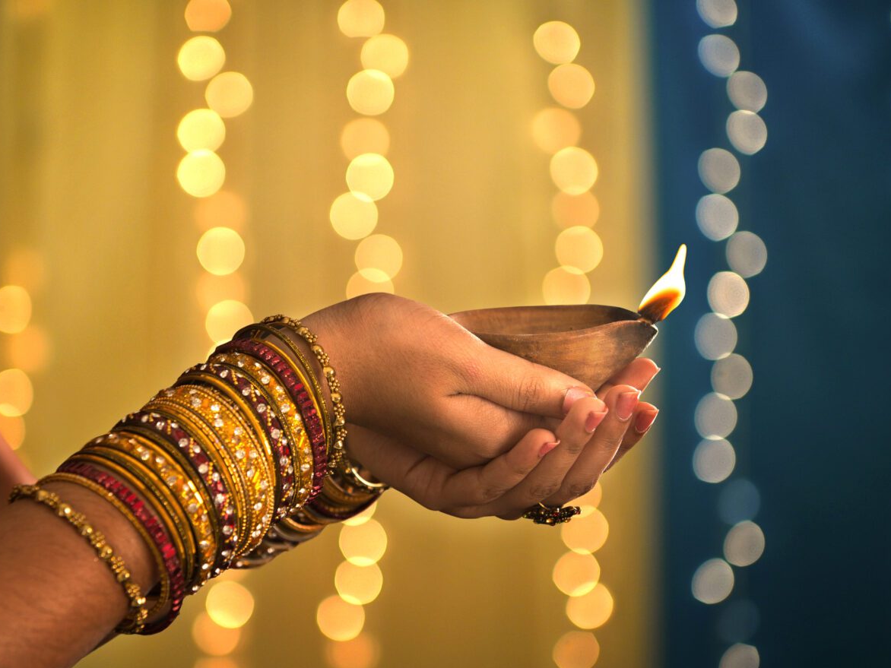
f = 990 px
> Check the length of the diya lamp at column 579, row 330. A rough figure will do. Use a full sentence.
The longest visible dimension of the diya lamp at column 579, row 330 is 12cm.
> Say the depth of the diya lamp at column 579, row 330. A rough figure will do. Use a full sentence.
The distance from the camera to the diya lamp at column 579, row 330 is 52cm.
